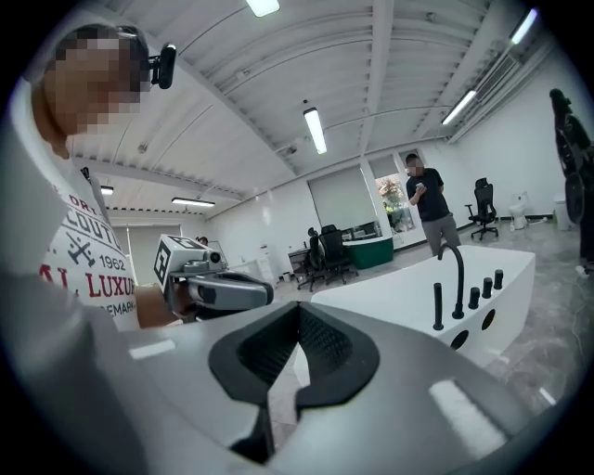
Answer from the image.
(1) Is it more than 3 metres from the camera to the spot at (349, 200)? Write 1 for yes and 0 for no.
Solution: 1
(2) Is it more than 2 metres from the camera to the spot at (316, 187)? Write 1 for yes and 0 for no.
Solution: 1
(3) Is it more than 6 metres from the camera to the spot at (247, 179)? Write 1 for yes and 0 for no.
Solution: 0
(4) Is it more than 1 metre from the camera to the spot at (210, 151)? Write 1 for yes and 0 for no.
Solution: 1
(5) Is it more than 2 metres from the camera to the spot at (227, 221)? Write 1 for yes and 0 for no.
Solution: 1
(6) Is it more than 0.6 metres from the camera to the spot at (210, 118)? Write 1 for yes and 0 for no.
Solution: 1
(7) Q: distance between the spot at (322, 192) and the spot at (349, 200)? Use a full sentence.
Solution: The Euclidean distance from the spot at (322, 192) to the spot at (349, 200) measures 0.77 metres.
